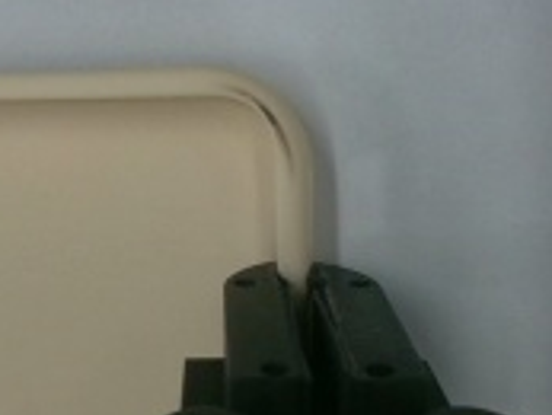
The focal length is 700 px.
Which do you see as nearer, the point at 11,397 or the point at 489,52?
the point at 489,52

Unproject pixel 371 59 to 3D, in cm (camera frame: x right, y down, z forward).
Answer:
(1.4, -2.1, 10.4)

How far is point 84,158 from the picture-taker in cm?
10.9

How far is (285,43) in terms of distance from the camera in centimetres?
10.7

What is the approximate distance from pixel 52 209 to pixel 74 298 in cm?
1.6

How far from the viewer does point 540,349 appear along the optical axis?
0.101 meters

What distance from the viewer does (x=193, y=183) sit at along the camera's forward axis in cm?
9.9

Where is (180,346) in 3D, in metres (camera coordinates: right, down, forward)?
(-0.015, 0.022, 0.108)

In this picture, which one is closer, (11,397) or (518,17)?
(518,17)

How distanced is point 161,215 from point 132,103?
21 mm

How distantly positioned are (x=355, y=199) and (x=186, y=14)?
39mm

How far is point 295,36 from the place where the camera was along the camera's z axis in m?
0.107

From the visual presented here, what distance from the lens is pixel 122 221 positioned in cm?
11.4

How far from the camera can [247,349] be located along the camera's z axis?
7.4 cm

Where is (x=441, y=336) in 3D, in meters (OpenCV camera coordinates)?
(0.025, 0.020, 0.104)

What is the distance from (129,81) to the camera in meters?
0.112

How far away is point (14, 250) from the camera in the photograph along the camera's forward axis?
0.119 metres

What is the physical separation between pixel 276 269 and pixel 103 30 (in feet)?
0.166

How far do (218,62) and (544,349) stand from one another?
0.065m
